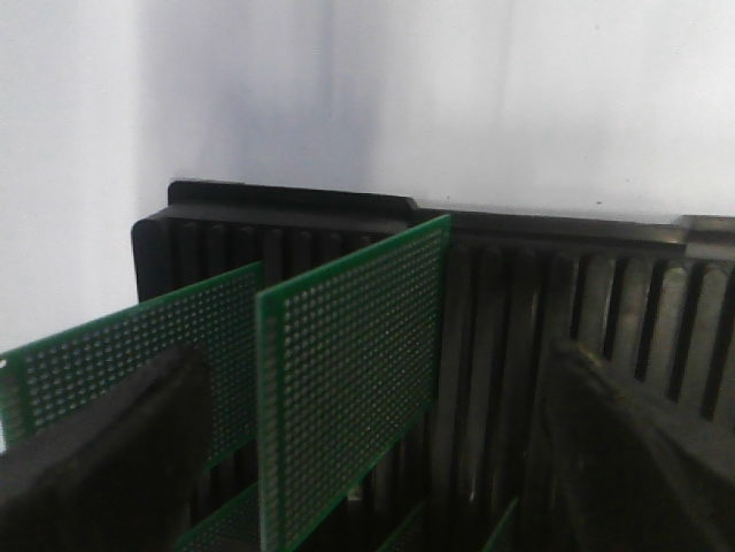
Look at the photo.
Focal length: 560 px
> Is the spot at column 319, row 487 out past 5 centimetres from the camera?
yes
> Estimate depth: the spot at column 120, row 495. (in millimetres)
Estimated at 77 millimetres.
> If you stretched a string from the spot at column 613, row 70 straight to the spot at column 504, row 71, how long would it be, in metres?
Roughly 0.033 metres in a straight line.
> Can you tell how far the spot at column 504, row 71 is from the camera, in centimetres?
Close to 18.2 centimetres.
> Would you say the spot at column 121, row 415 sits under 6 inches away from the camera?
yes
